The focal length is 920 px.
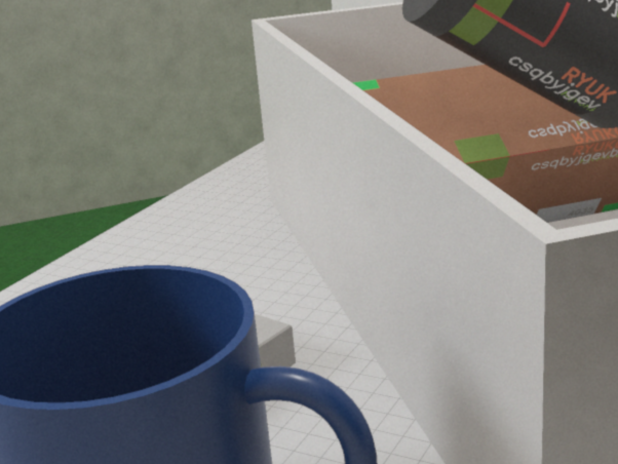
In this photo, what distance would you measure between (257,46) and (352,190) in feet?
0.65

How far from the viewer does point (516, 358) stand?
0.26 m

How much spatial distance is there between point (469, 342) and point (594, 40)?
0.645ft

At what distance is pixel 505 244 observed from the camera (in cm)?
25.6

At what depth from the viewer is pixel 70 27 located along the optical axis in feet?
8.59

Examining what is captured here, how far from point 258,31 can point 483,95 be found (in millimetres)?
146

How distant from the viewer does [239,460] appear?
27.1 cm

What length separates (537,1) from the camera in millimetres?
414

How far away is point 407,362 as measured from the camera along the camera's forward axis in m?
0.37

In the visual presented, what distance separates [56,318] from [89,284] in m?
0.01

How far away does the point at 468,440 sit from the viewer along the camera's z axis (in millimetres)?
314

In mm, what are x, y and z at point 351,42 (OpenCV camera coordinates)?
(27, -121, 588)

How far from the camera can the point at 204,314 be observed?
1.036ft

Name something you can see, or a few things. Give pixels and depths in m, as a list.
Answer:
- mug (151, 438): 0.247 m
- bottle (556, 30): 0.420 m

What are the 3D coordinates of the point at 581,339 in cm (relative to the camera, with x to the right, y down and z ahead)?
(7.3, 2.9, 24.5)
